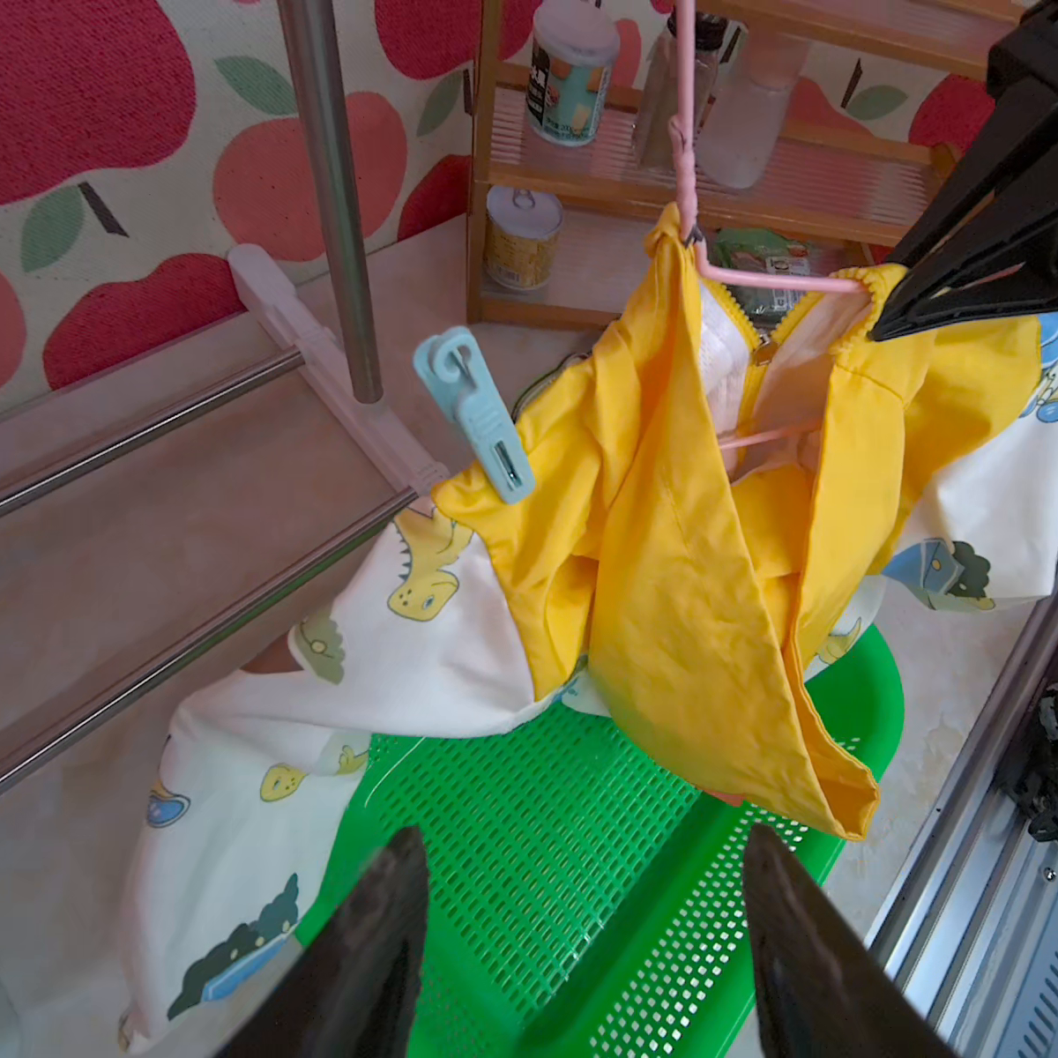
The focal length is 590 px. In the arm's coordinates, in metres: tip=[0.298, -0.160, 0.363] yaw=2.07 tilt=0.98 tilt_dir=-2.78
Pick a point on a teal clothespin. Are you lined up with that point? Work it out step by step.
Teal clothespin: at (495, 453)
Going straight down, the gripper lands at: (476, 860)
Gap right in the picture ~ -0.019 m (measured parallel to the ground, though from here the point appears right of the landing spot)
Gap up in the picture ~ 0.106 m
Picture right, in the arm's axes = (cos(yaw), sin(yaw)) = (cos(2.07), sin(2.07)) = (-0.479, 0.878)
Picture up, in the arm's axes = (-sin(yaw), cos(yaw)) = (-0.878, -0.479)
Move = gap right * picture right + gap up * picture up = -0.019 * (-0.479, 0.878) + 0.106 * (-0.878, -0.479) = (-0.084, -0.067) m
Target = tip + move = (0.298, -0.160) + (-0.084, -0.067) = (0.214, -0.227) m
Length of the move = sqrt((-0.084)**2 + (-0.067)**2) = 0.107 m
Lined up (within 0.02 m)? 0.107 >= 0.02, so no
